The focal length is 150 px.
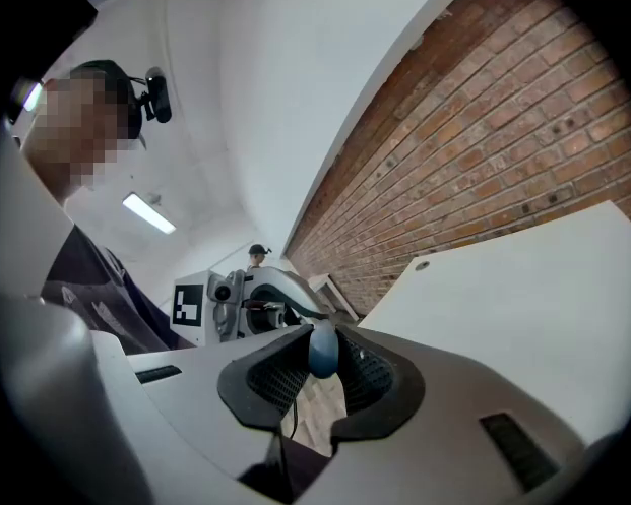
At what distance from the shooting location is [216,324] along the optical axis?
16.3 cm

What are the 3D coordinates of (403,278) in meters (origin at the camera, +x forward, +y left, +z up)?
(0.580, -0.369, -0.111)

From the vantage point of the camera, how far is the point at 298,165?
890mm

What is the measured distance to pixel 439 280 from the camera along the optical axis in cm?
40.5

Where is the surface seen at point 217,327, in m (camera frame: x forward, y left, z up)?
(0.163, 0.122, -0.093)

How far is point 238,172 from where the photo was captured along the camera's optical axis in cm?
209.9

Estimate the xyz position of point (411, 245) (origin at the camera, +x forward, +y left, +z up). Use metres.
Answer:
(0.732, -0.508, 0.038)

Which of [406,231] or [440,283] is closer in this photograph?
[440,283]

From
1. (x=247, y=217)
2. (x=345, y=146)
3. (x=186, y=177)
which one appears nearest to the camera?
(x=345, y=146)

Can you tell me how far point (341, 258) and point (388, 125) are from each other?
3.675ft

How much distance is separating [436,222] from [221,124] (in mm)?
2529

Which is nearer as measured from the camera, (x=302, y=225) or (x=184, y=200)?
(x=302, y=225)

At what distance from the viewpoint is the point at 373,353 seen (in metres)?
0.061

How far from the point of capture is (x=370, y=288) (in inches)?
51.81

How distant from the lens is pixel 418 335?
30.3cm

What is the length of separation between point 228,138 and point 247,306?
2427 millimetres

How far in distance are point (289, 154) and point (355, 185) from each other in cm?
48.3

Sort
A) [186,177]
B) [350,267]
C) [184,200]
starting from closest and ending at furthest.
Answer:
[350,267] < [186,177] < [184,200]

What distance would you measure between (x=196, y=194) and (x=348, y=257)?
2.953 metres

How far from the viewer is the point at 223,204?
3.210 meters

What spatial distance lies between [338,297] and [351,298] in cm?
17.9

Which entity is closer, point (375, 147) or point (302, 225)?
point (375, 147)

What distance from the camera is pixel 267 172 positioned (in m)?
1.297
